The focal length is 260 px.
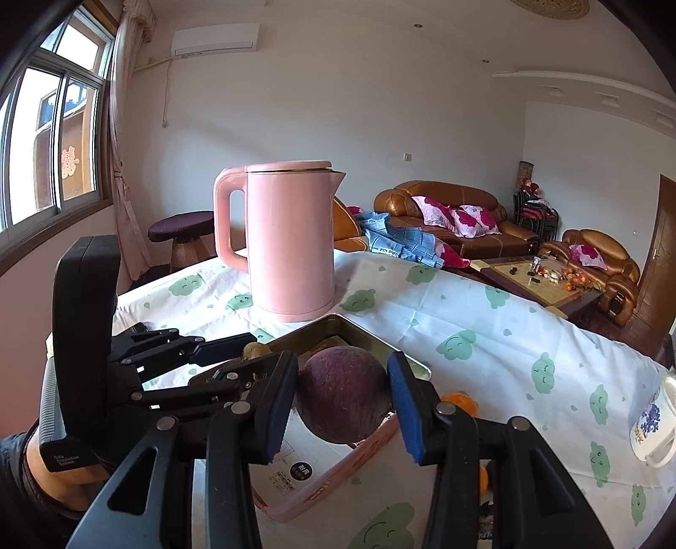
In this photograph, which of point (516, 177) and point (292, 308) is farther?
point (516, 177)

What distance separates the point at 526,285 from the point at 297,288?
60.54 inches

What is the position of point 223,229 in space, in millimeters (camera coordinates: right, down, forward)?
(-183, -96, 367)

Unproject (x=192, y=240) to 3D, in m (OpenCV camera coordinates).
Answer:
(-1.132, -0.382, 1.722)

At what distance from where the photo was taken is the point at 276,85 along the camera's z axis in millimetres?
1774

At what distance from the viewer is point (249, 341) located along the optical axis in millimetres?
196

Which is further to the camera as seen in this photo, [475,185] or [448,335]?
[475,185]

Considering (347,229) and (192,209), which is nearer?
(347,229)

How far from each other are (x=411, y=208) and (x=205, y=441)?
257.9 centimetres

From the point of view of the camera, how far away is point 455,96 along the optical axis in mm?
2392

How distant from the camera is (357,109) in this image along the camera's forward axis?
2162 millimetres

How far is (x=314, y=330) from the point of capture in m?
0.31

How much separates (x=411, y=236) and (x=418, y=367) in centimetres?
143.7

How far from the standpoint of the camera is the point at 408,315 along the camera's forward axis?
392mm

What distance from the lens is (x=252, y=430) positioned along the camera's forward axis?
0.07 metres

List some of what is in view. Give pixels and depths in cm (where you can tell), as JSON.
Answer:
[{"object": "white tablecloth", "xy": [486, 321], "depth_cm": 34.7}, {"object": "large purple round fruit", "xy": [342, 393], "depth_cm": 10.3}, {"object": "white patterned mug", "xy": [653, 429]}]

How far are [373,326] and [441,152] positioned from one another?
3.16 meters

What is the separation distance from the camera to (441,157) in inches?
107.64
